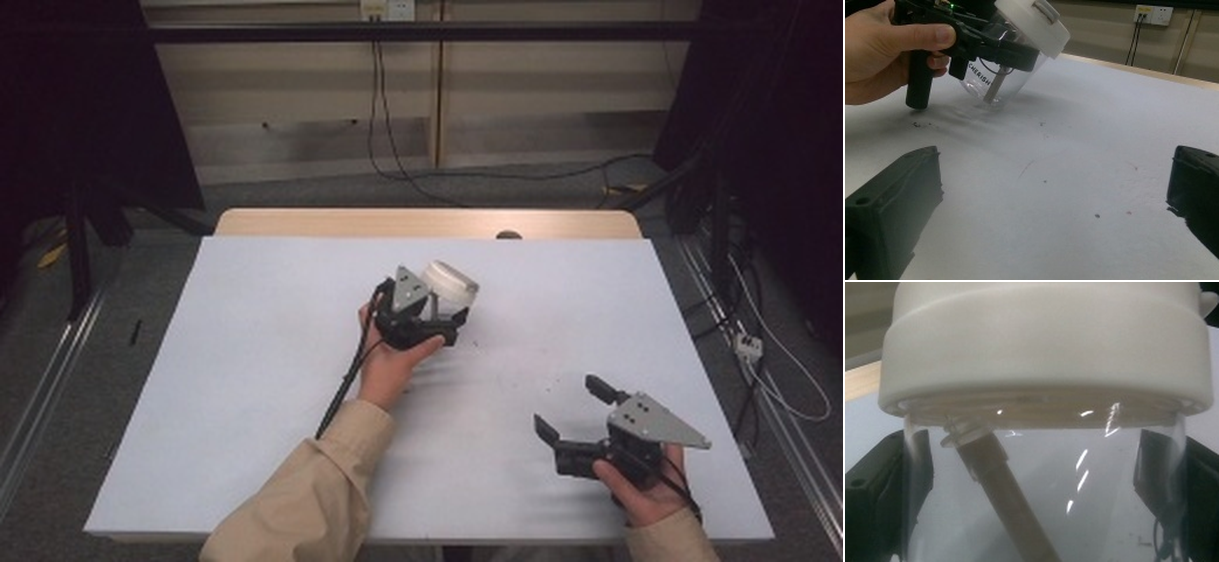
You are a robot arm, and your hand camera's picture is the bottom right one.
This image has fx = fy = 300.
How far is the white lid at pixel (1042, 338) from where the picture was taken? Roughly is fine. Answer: Roughly 6 cm.
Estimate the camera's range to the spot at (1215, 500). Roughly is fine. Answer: Roughly 7 cm.
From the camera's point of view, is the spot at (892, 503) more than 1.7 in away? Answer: Yes.
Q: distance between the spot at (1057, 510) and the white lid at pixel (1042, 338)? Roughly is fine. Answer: Roughly 3 cm.
